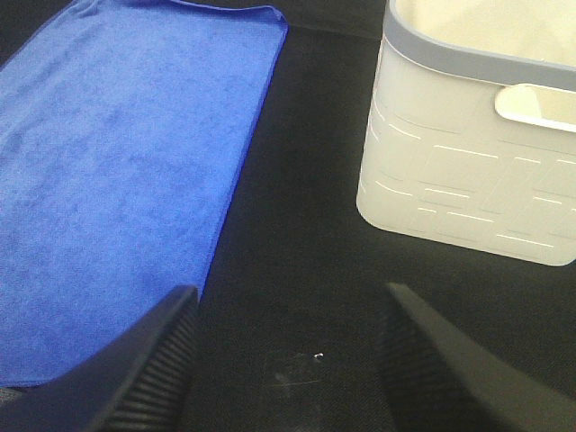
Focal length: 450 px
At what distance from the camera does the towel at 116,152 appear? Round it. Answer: I'd say 0.48 metres.
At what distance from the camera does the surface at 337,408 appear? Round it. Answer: I'd say 0.33 metres.
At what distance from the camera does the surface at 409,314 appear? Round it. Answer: I'd say 0.10 metres.
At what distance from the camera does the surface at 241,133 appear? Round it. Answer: I'd say 0.51 metres.
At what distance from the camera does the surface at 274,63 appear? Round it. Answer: I'd say 0.61 metres.
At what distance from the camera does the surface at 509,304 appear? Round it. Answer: I'd say 0.40 metres.
